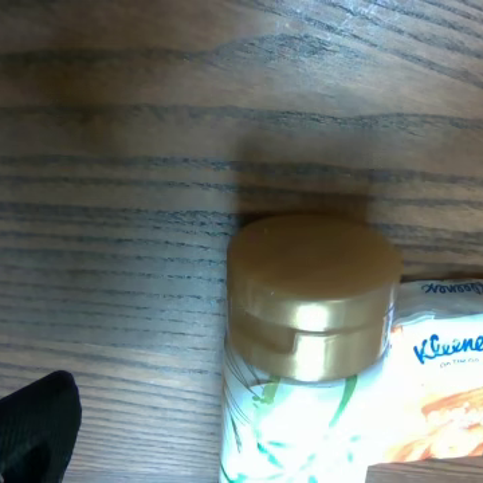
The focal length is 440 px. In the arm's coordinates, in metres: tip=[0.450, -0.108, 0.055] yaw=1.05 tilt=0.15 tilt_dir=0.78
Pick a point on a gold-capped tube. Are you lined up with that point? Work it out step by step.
Gold-capped tube: at (310, 289)
Going straight down, the gripper lands at: (286, 351)
Error right in the picture ≈ 0.006 m
Error up in the picture ≈ 0.015 m
Picture right, in the arm's axes = (cos(yaw), sin(yaw)) = (cos(1.05), sin(1.05)) = (0.498, 0.867)
Picture up, in the arm's axes = (-sin(yaw), cos(yaw)) = (-0.867, 0.498)
Move = error right * picture right + error up * picture up = 0.006 * (0.498, 0.867) + 0.015 * (-0.867, 0.498) = (-0.010, 0.013) m
Target = tip + move = (0.450, -0.108) + (-0.010, 0.013) = (0.440, -0.095) m
Distance to move = sqrt((-0.010)^2 + 0.013^2) = 0.016 m
Lined up (within 0.02 m)? 0.016 < 0.02, so yes
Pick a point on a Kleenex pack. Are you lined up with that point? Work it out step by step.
Kleenex pack: at (451, 376)
Going straight down, the gripper lands at: (286, 351)
Error right in the picture ≈ 0.058 m
Error up in the picture ≈ -0.035 m
Picture right, in the arm's axes = (cos(yaw), sin(yaw)) = (cos(1.05), sin(1.05)) = (0.498, 0.867)
Picture up, in the arm's axes = (-sin(yaw), cos(yaw)) = (-0.867, 0.498)
Move = error right * picture right + error up * picture up = 0.058 * (0.498, 0.867) + (-0.035) * (-0.867, 0.498) = (0.059, 0.033) m
Target = tip + move = (0.450, -0.108) + (0.059, 0.033) = (0.509, -0.075) m
Distance to move = sqrt(0.059^2 + 0.033^2) = 0.068 m
Lined up (within 0.02 m)? 0.068 >= 0.02, so no
